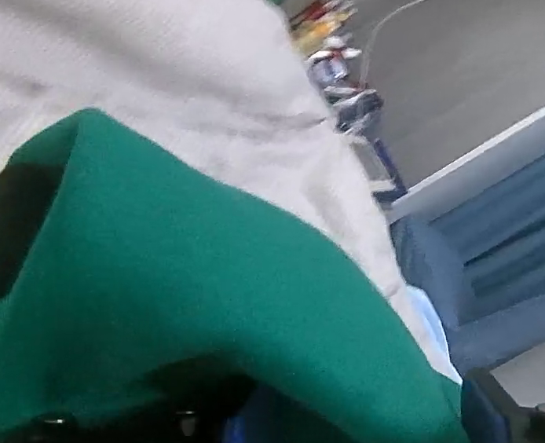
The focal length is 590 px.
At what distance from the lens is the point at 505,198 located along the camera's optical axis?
79.23 inches

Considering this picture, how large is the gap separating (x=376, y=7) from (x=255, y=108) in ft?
2.96

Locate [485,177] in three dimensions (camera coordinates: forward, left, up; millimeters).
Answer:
(1721, -655, 142)

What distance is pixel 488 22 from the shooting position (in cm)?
129.7

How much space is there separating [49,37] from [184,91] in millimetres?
161

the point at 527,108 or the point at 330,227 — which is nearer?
the point at 330,227

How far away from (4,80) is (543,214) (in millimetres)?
1987

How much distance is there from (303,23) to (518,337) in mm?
963

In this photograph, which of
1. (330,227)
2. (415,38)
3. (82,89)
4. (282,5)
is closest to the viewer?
(82,89)

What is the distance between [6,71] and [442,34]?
121.3 centimetres

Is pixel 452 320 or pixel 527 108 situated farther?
pixel 452 320

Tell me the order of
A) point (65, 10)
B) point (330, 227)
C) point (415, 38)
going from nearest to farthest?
point (65, 10), point (330, 227), point (415, 38)

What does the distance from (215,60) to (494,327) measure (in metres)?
1.16

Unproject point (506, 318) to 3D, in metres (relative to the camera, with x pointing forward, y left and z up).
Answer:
(1.385, -0.591, -0.247)

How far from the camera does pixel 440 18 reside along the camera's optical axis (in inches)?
53.23

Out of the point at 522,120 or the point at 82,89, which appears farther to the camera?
the point at 522,120

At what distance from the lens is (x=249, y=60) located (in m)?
0.56

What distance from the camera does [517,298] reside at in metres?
1.93

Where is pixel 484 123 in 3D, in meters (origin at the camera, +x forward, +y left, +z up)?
(1.320, -0.500, 0.239)

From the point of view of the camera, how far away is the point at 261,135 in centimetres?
62.9

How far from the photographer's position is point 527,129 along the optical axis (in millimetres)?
1326

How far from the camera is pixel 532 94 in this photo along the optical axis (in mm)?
1257

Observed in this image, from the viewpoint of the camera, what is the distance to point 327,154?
691mm
